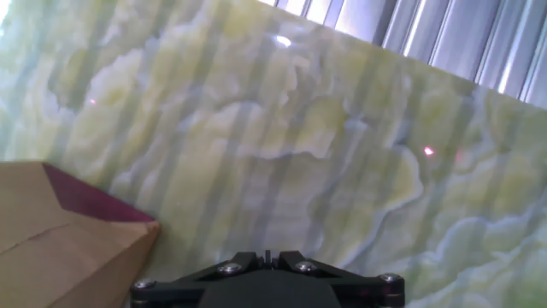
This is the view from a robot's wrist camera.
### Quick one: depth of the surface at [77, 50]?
0.29 meters

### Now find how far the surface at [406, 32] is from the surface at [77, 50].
0.25 meters

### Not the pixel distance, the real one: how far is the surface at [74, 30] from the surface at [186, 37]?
0.08 meters

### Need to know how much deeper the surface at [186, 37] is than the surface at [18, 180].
0.06 meters

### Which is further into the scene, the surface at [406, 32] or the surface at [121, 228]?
the surface at [406, 32]

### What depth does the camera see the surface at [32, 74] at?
0.29 meters

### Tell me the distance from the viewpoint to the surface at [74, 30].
0.29 meters

